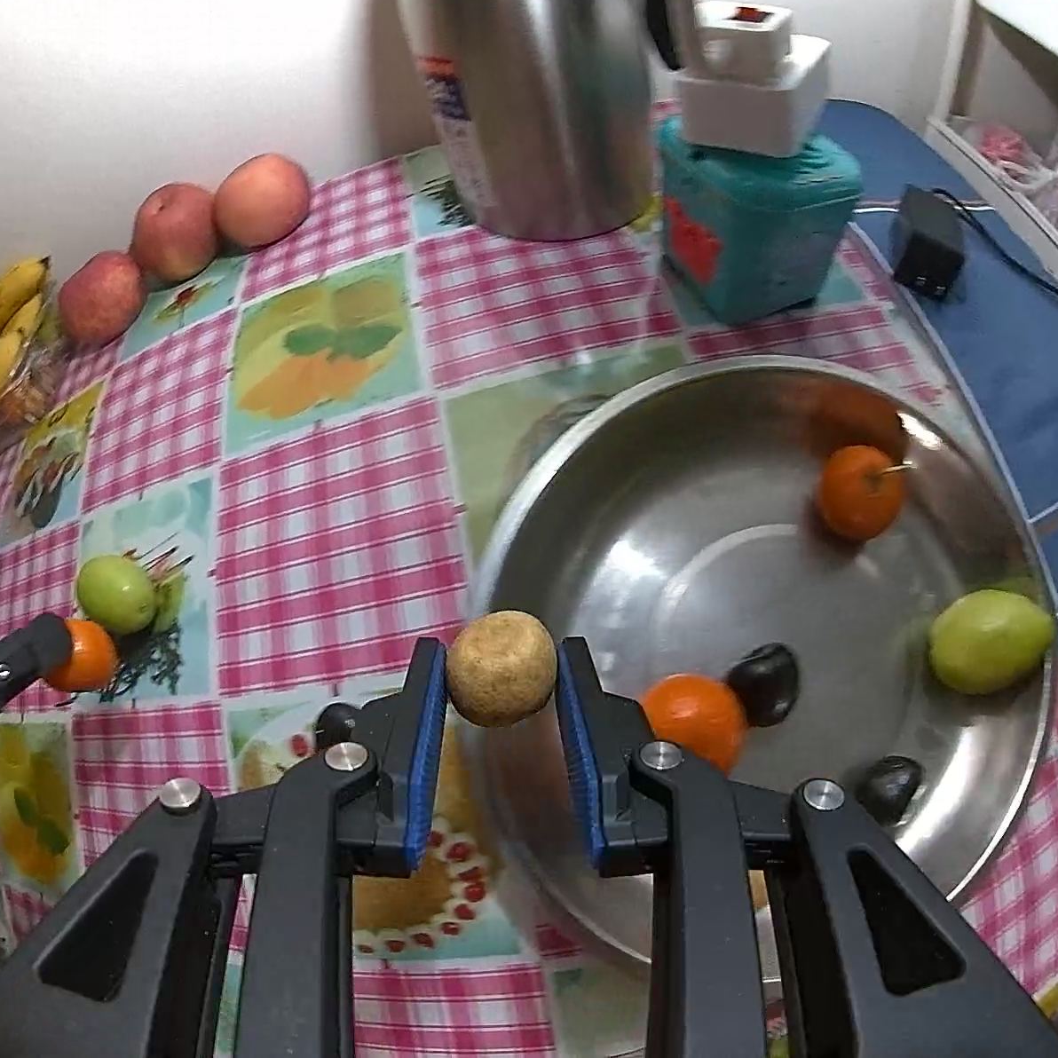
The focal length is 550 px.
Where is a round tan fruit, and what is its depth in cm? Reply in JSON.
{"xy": [504, 655], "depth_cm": 11.3}
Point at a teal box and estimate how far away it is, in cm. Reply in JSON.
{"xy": [751, 226], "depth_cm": 18.0}
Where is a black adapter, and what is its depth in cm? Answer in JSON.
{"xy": [928, 246], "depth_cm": 19.7}
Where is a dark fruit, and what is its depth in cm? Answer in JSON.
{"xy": [765, 679], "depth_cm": 15.8}
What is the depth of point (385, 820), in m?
0.07
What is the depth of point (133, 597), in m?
0.22
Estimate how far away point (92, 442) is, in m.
0.30
